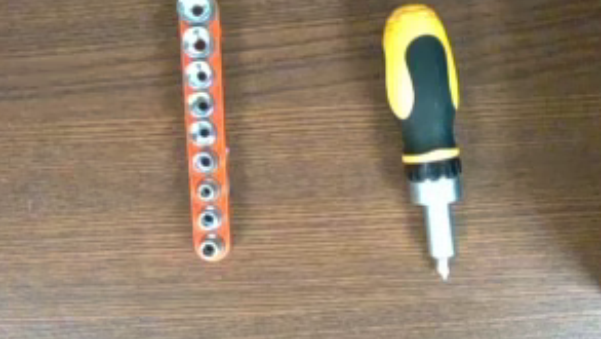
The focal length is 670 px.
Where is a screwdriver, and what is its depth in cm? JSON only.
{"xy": [419, 50], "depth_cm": 27.5}
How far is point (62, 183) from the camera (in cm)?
31.4
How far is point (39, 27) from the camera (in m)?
0.315
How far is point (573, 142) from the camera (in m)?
0.303
